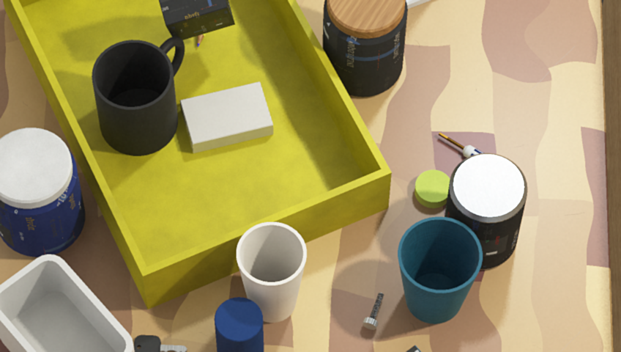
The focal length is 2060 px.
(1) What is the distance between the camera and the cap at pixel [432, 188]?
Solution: The estimated depth of the cap at pixel [432, 188] from the camera is 2.05 m.
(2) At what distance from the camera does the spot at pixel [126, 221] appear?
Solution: The distance between the lens and the spot at pixel [126, 221] is 2.04 m.
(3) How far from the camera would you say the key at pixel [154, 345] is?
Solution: The range from the camera to the key at pixel [154, 345] is 1.97 m.
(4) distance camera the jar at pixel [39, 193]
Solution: The jar at pixel [39, 193] is at a depth of 1.92 m.
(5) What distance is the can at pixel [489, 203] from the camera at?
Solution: Seen from the camera, the can at pixel [489, 203] lies at a depth of 1.93 m.
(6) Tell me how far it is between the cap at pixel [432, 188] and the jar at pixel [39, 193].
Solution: The 3D distance between the cap at pixel [432, 188] and the jar at pixel [39, 193] comes to 0.39 m.
